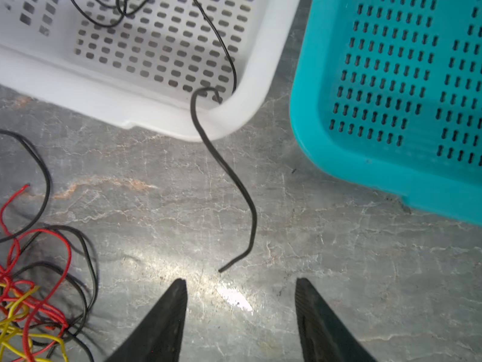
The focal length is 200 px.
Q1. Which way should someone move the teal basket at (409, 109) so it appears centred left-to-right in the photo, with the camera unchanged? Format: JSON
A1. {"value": "left"}

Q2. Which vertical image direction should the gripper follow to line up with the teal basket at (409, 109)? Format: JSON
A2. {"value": "up"}

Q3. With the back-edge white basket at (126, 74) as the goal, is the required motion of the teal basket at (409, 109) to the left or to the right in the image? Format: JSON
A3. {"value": "left"}

